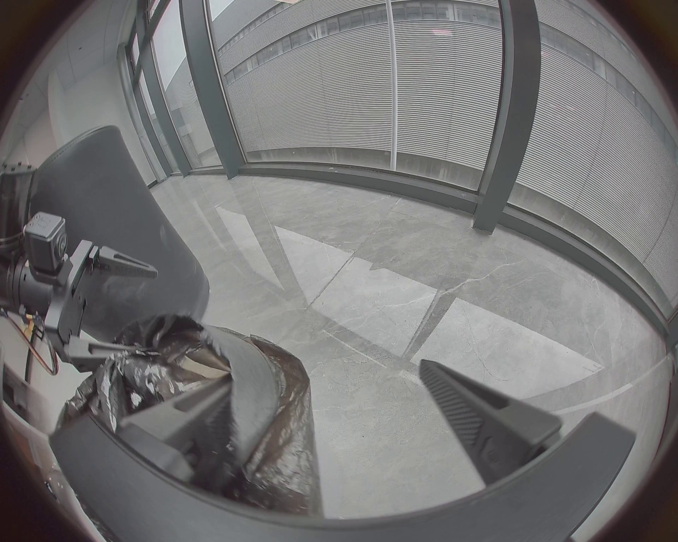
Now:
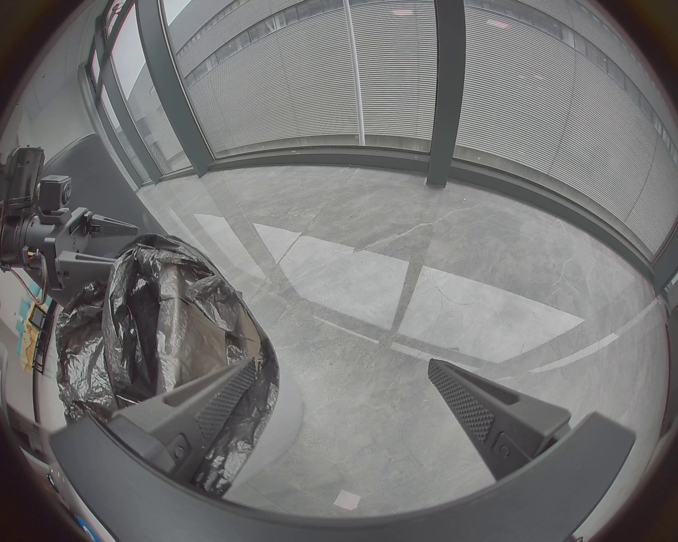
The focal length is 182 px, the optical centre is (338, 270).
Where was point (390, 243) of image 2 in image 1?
[436, 300]
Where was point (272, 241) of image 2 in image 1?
[304, 275]
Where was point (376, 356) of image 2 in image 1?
[411, 432]
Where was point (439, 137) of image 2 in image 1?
[496, 181]
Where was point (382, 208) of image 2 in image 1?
[428, 253]
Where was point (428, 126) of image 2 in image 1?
[480, 163]
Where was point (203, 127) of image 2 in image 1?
[238, 128]
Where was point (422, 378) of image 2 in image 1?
[452, 455]
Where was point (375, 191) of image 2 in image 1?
[420, 229]
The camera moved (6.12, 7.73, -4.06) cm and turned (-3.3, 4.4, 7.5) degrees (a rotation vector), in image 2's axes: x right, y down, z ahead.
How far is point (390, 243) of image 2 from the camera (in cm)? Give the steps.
In image 1: (436, 300)
Lens distortion: too large to triangulate
Depth by eye ≈ 40.2 cm
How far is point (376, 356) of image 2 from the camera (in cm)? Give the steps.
In image 1: (411, 432)
Lens distortion: too large to triangulate
Depth by eye ≈ 26.7 cm
